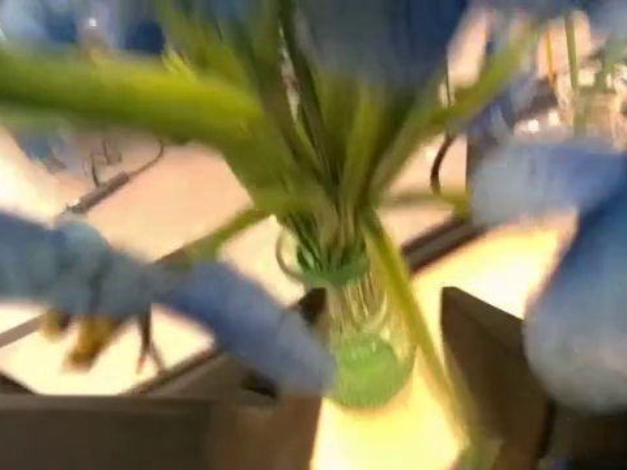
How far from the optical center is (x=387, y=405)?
0.882 ft

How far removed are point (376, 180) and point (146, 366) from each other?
10.79 inches

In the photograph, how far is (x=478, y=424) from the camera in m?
0.079

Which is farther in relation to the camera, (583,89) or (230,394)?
(583,89)

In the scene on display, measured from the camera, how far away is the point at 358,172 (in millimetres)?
129

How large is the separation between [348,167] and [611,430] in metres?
0.097

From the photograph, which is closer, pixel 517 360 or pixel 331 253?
pixel 517 360

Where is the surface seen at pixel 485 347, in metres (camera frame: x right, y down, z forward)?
(0.031, 0.020, 0.073)

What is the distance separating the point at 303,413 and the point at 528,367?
0.124 ft

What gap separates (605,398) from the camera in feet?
0.173

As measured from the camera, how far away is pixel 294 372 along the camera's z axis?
0.220 ft

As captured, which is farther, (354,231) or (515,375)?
(354,231)

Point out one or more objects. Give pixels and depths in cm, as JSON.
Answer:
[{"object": "green vase", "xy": [361, 355], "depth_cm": 22.6}]

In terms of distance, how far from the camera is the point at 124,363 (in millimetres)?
340

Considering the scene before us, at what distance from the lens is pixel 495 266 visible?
32.5 cm

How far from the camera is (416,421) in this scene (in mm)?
258

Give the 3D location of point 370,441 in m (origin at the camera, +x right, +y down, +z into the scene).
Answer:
(0.035, 0.127, 0.255)

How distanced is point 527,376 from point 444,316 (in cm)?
3.2
